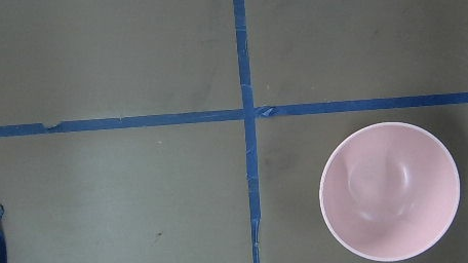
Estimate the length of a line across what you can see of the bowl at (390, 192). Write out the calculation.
Actual size ≈ 11.8 cm
Edge pixels: (390, 122), (390, 261)
Size in the image = 261 - 122 = 139 px
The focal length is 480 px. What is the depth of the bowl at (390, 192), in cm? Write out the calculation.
Depth = focal length × actual size / size in the image = 480 × 11.8 / 139 = 40.7 cm
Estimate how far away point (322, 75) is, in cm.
43.6
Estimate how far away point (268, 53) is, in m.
0.432
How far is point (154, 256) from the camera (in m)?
0.453
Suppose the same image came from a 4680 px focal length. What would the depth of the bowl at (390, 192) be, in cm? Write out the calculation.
Depth = focal length × actual size / size in the image = 4680 × 11.8 / 139 = 397.3 cm
